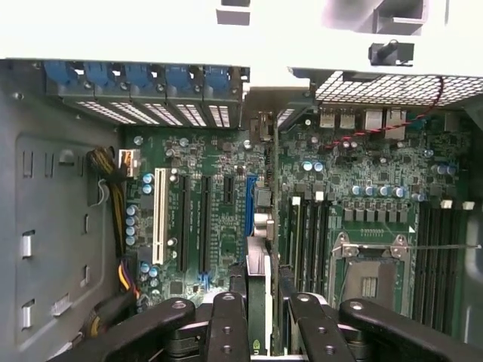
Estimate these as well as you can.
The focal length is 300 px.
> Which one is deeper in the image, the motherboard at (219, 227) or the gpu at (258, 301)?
the motherboard
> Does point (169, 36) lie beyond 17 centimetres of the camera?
no
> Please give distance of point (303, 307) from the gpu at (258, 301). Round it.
approximately 3 centimetres
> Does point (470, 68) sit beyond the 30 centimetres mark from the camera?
no
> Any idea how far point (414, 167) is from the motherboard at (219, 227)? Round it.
approximately 19 centimetres
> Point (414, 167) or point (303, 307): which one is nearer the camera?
point (303, 307)
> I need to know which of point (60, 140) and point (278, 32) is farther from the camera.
point (60, 140)
